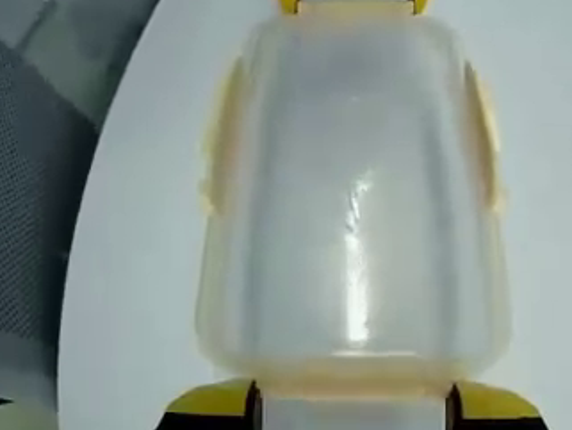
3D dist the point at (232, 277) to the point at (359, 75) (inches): 5
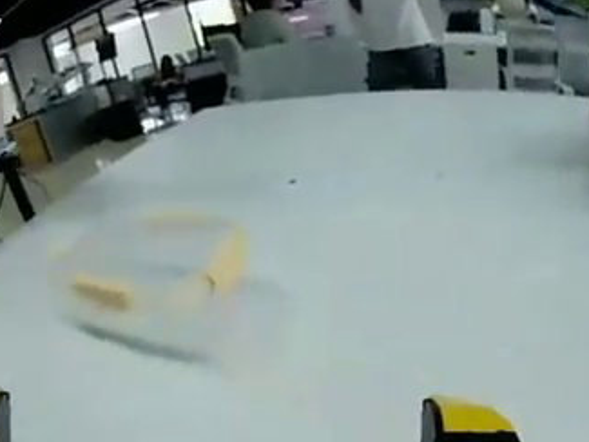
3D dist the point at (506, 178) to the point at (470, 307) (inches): 11
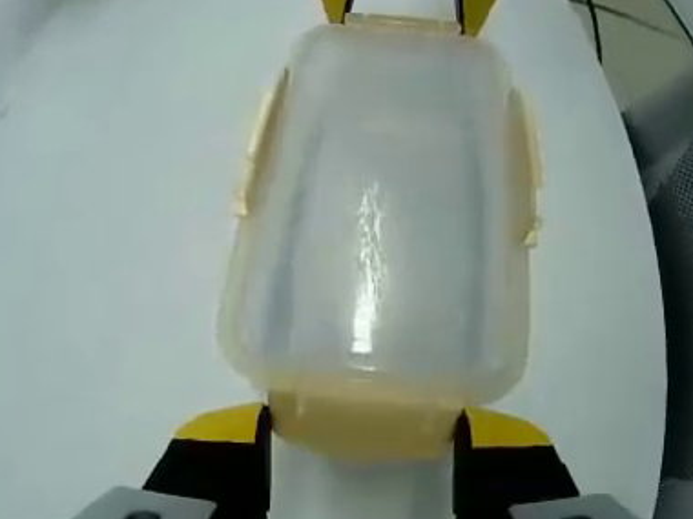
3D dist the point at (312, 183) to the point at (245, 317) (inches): 3
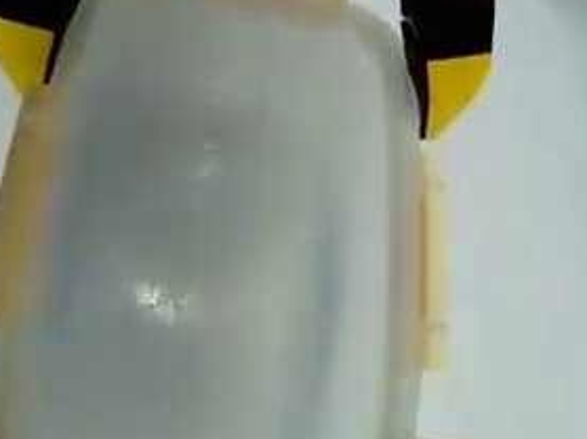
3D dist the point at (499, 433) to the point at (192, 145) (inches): 8
